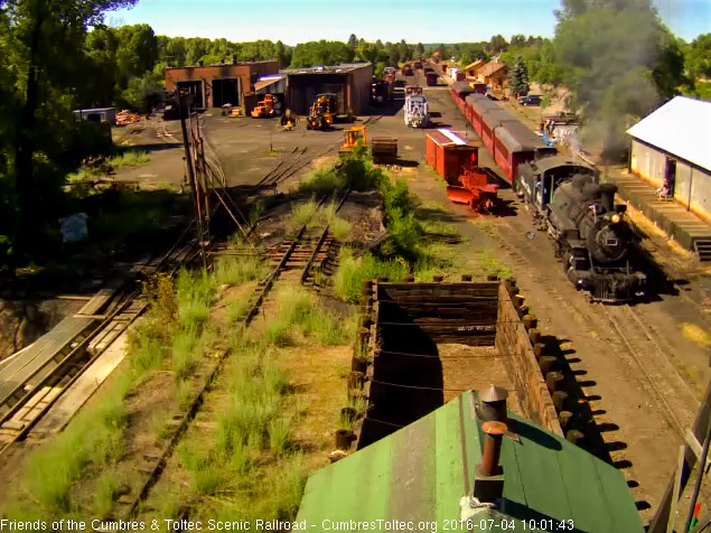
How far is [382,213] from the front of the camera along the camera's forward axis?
21.9m

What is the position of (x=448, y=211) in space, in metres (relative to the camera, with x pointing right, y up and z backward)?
(3.24, 1.93, -24.08)

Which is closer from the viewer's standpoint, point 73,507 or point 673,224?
point 73,507

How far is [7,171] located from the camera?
21.0m

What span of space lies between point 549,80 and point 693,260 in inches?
761

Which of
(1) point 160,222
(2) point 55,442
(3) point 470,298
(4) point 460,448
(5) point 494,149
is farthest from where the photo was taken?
(5) point 494,149

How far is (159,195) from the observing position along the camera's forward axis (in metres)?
26.5

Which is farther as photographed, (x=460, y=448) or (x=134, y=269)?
(x=134, y=269)

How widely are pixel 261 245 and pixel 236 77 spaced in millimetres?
42086

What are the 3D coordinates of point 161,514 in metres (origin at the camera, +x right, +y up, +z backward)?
(-2.14, -2.74, -7.65)

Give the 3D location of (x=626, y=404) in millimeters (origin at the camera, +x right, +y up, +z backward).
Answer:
(4472, -2282, -11418)

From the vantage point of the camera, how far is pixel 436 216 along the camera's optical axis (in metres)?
23.1

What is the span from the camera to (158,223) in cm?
2256

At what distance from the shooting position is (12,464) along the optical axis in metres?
9.69

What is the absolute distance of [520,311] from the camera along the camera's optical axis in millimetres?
12276

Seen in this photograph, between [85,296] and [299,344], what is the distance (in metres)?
7.08

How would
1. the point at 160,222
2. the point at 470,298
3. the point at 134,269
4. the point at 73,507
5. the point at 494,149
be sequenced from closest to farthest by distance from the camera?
1. the point at 73,507
2. the point at 470,298
3. the point at 134,269
4. the point at 160,222
5. the point at 494,149

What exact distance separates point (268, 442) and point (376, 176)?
18429mm

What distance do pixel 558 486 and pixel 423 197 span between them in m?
22.1

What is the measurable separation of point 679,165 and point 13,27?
2100 cm

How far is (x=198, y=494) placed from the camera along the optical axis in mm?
8077

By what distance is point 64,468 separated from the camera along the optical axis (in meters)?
8.49

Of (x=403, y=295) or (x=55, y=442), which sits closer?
(x=55, y=442)
